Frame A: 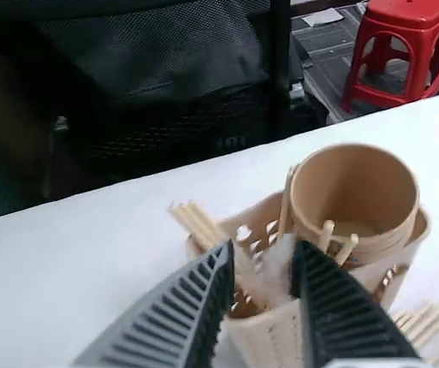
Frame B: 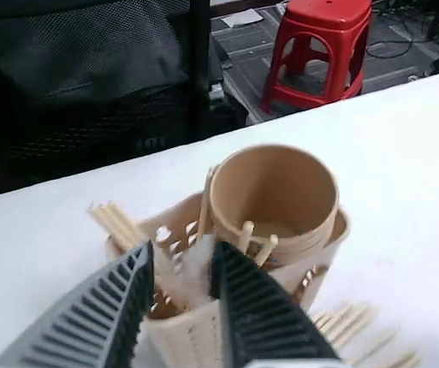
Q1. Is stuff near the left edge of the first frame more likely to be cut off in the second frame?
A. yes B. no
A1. A. yes

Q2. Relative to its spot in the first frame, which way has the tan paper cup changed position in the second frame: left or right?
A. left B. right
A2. A. left

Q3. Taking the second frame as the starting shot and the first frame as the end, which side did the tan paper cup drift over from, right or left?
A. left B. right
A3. A. left

